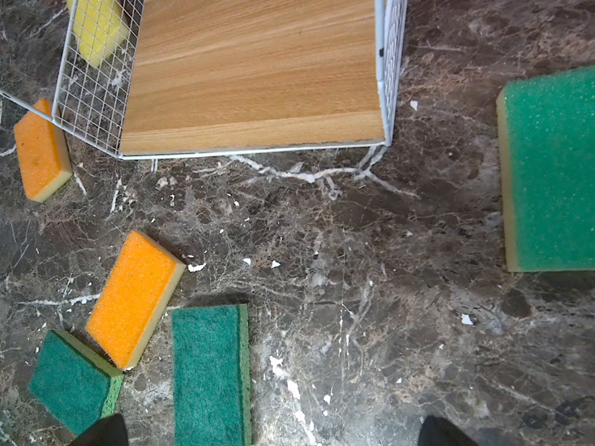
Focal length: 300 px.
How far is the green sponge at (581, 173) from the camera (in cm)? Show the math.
Real size: about 11.7 cm
Edge pixels: (567, 71), (594, 269)
Size in pixels = sqrt((594 - 567)^2 + (269 - 71)^2) = 200 px
Distance = focal length * real size / size in pixels = 300 * 11.7 / 200 = 17.6 cm
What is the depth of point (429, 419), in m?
0.092
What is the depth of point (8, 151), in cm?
47.3
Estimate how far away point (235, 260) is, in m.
0.292
